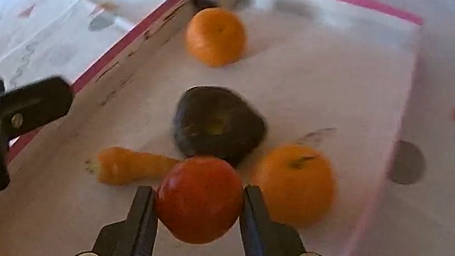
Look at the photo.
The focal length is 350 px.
Input: Hey, quick question: would the red tomato at [200, 199] be too wide for the gripper if the fingers open to 1.5 cm? Return a boolean.
Output: True
Input: Pretend the robot grabs the small carrot and brings it to the dark avocado-like fruit at [218, 125]. Does the gripper carry it left or right in the frame?
Output: Right.
Input: If the dark avocado-like fruit at [218, 125] had to go to where the red tomato at [200, 199] is, what would the move be in the camera's left/right, up/down and forward/back directions?
Output: Left 1.0 cm, down 1.8 cm and back 7.3 cm.
Input: The red tomato at [200, 199] stays put while the small carrot is moved to it. Is that move closer to the camera or farther from the camera?
Output: Closer.
